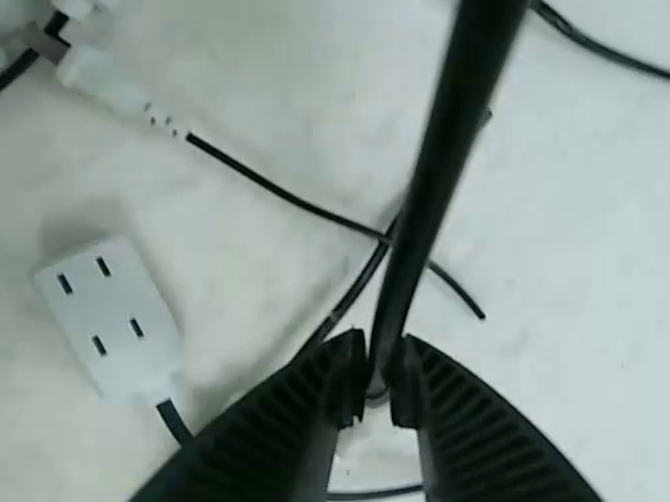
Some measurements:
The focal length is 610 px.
Operator: Report the longest visible dimension of the white plug at x=114, y=317. Use a full sentence.
Robot: The physical length of the white plug at x=114, y=317 comes to roughly 0.058 m.
Operator: How far does the camera sit from the white plug at x=114, y=317? Use a full sentence.
Robot: From the viewpoint of this photo, the white plug at x=114, y=317 is 0.206 m away.
